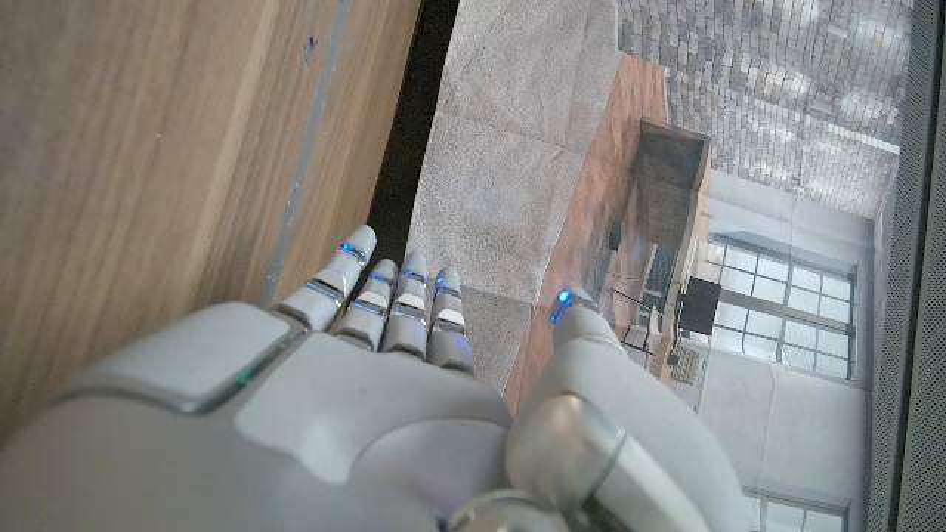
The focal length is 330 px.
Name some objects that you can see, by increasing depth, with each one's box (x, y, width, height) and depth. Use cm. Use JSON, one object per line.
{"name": "wooden desk", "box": [0, 0, 420, 439], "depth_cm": 12.5}
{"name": "black monitor", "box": [678, 278, 43, 57], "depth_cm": 50.2}
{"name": "white framed window", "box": [698, 236, 158, 144], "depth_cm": 51.7}

